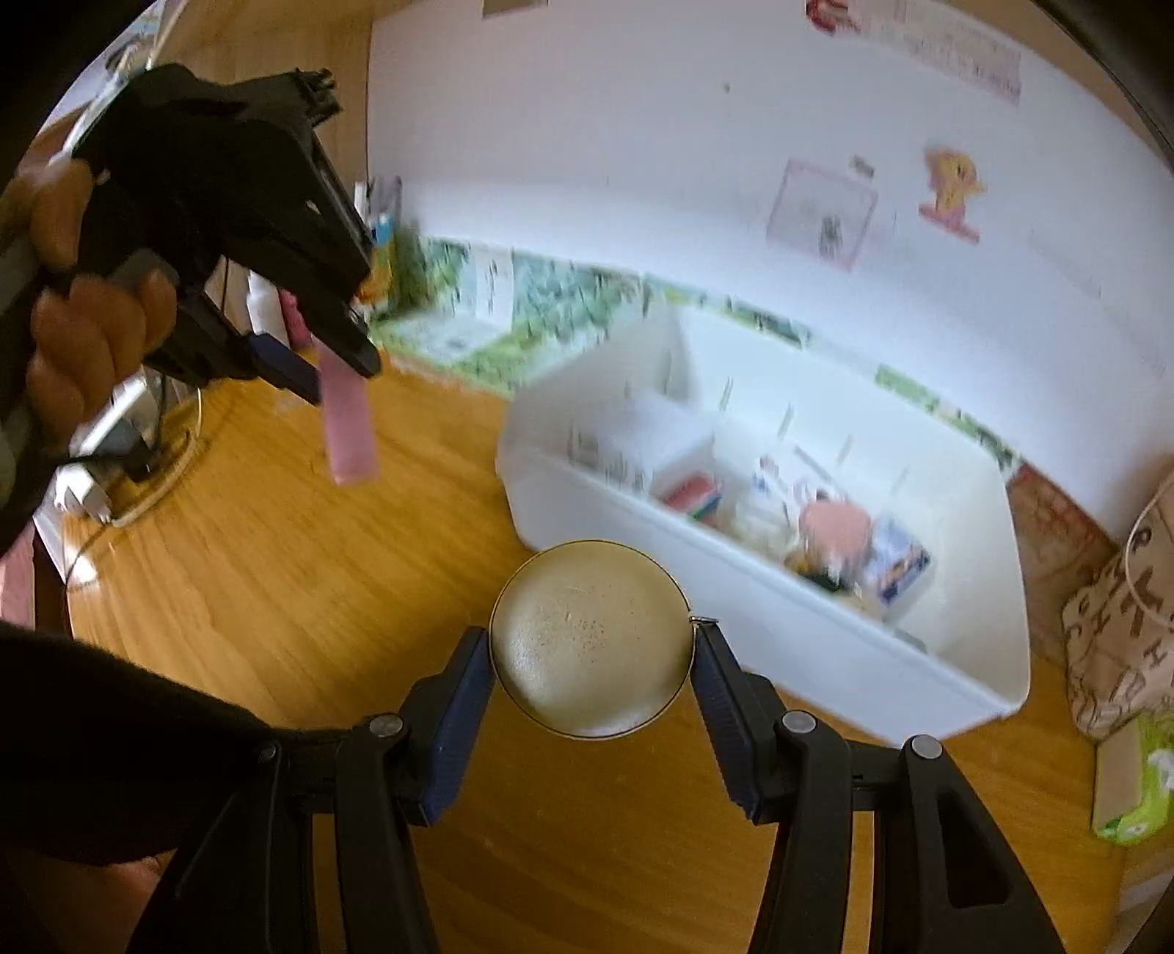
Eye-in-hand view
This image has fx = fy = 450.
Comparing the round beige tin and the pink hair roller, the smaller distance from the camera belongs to the round beige tin.
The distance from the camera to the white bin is 0.187 metres.
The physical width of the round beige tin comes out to 0.053 metres.
